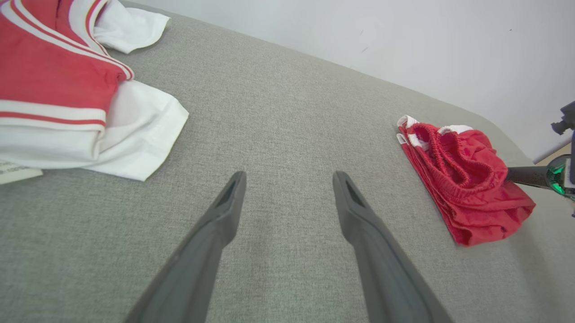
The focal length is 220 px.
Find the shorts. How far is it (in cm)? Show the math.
Pixel: (458, 179)
Opposite edges: (441, 128), (504, 239)
Size in the image = sqrt((504 - 441)**2 + (239 - 128)**2) = 128 px
True size ~ 13.1 cm
Depth = focal length * true size / size in the image = 220 * 13.1 / 128 = 22.5 cm
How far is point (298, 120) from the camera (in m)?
0.23
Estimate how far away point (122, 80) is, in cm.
16.8
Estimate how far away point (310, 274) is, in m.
0.15
